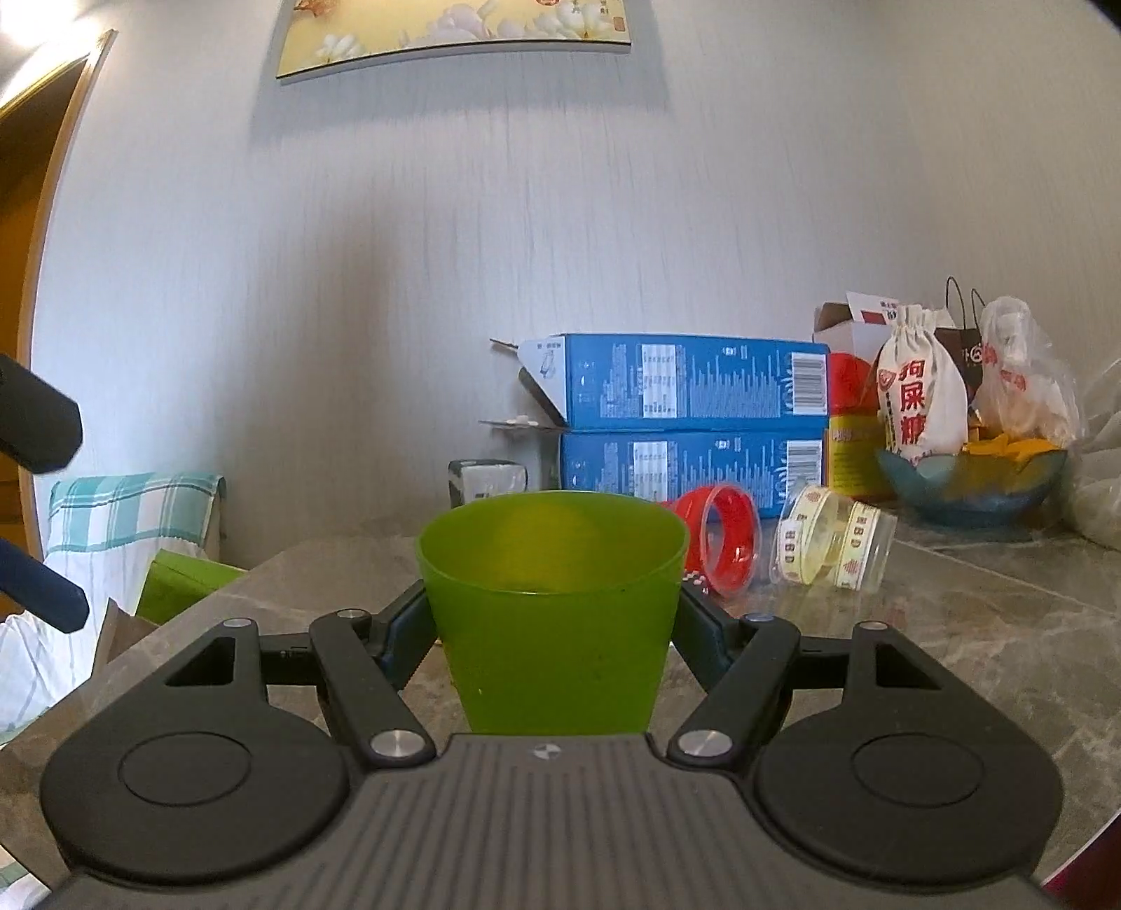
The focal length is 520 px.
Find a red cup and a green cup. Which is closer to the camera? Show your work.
Red cup: pixel (729, 563), depth ≈ 34.0 cm
Green cup: pixel (586, 655), depth ≈ 10.4 cm
Depths: 10.4 < 34.0
Closer to the camera: green cup
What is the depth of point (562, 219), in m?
0.796
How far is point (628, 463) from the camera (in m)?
0.557
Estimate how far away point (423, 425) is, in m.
0.805
